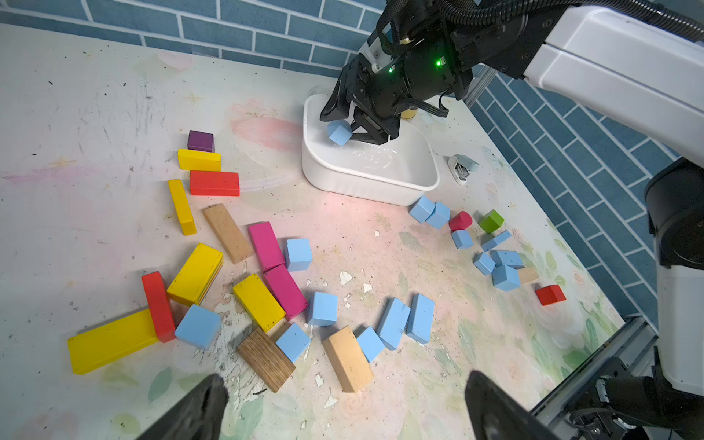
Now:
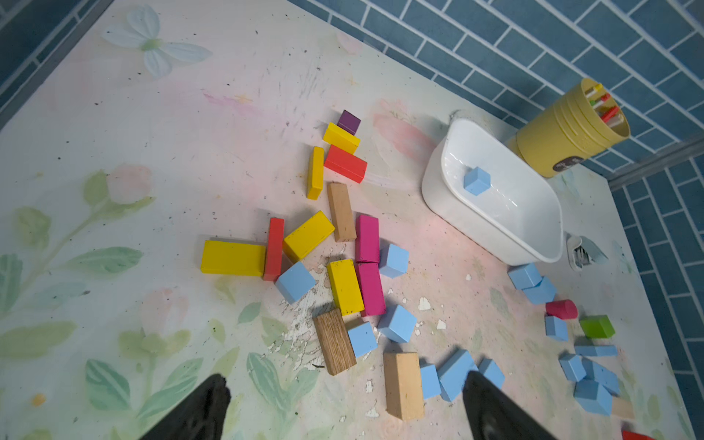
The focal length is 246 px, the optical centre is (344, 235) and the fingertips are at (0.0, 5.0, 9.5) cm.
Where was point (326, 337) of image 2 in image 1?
[255, 360]
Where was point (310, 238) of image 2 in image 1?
[198, 274]
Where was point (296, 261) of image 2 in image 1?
[190, 305]
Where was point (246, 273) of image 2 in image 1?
[139, 346]
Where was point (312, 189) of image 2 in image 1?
[184, 225]
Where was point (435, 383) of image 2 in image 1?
[376, 342]
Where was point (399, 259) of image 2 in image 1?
[301, 251]
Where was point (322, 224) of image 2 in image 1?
[207, 255]
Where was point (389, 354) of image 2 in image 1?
[325, 340]
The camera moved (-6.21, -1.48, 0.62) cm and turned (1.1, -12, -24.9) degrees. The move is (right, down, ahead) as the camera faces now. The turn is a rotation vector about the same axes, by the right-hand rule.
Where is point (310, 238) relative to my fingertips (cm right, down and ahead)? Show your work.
Match in image 1: (198, 274)
Lens distortion: small
Without the rotation = (198, 274) rotated by (-1.1, 12, 24.9) degrees = (256, 226)
Disparity in x = 256 - 310 = -54 px
Pixels from centre = 256 - 344 = -88 px
Depth = (focal length * move right - pixels from centre * move ahead) / disparity = (246 * (-6.21) - (-88) * 0.62) / (-54) = (-1527.66 - (-54.56)) / (-54) = -1473.1 / (-54) = 27.3 cm
Right of the camera = (x - centre x) * depth / focal length = (310 - 344) * 27.3 / 246 = -3.8 cm
Down from the camera = (y - centre y) * depth / focal length = (238 - 235) * 27.3 / 246 = 0.3 cm
From the fingertips = (right, down, depth) - fingertips = (-3.8, 0.3, 27.3) - (0.0, 5.0, 9.5) = (-3.8, -4.7, 17.8) cm
Between the fingers? no
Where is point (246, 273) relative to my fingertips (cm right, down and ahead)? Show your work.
Match in image 1: (139, 346)
Lens distortion: small
Without the rotation = (139, 346) rotated by (-1.1, 12, 24.9) degrees = (189, 262)
Disparity in x = 189 - 246 = -57 px
Pixels from centre = 189 - 344 = -155 px
Depth = (focal length * move right - pixels from centre * move ahead) / disparity = (246 * (-6.21) - (-155) * 0.62) / (-57) = (-1527.66 - (-96.1)) / (-57) = -1431.56 / (-57) = 25.1 cm
Right of the camera ~ -9.9 cm
Down from the camera ~ 3.6 cm
From the fingertips = (right, down, depth) - fingertips = (-9.9, 3.6, 25.1) - (0.0, 5.0, 9.5) = (-9.9, -1.4, 15.6) cm
Between the fingers? no
